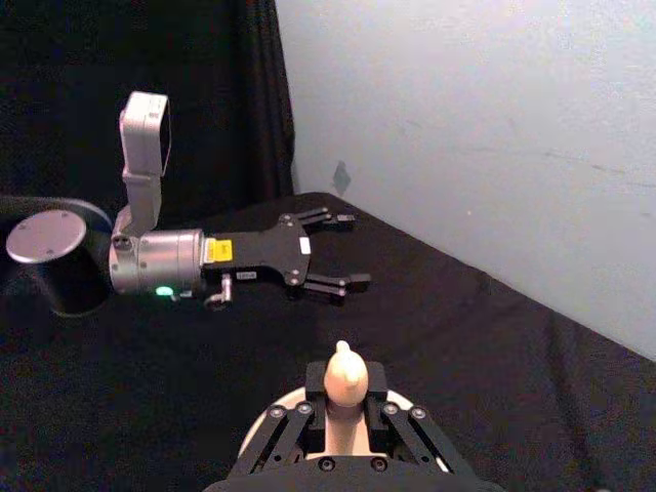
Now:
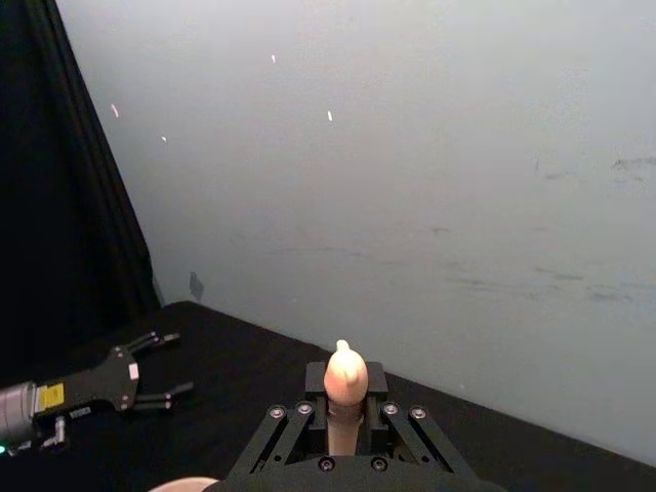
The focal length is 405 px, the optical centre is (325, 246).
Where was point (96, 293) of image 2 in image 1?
[238, 167]
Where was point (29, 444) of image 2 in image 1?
[189, 294]
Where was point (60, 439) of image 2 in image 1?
[227, 297]
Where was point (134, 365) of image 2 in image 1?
[306, 239]
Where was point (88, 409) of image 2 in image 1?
[254, 274]
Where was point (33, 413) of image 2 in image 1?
[202, 263]
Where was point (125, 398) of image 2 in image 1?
[296, 272]
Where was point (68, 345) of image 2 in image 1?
[206, 213]
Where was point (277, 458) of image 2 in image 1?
on the gripper
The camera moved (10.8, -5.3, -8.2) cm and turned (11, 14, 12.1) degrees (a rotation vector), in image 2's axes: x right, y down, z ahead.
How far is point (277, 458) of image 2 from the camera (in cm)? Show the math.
Match in image 1: it moves with the camera, so can't triangulate
Estimated depth ≈ 11.1 cm
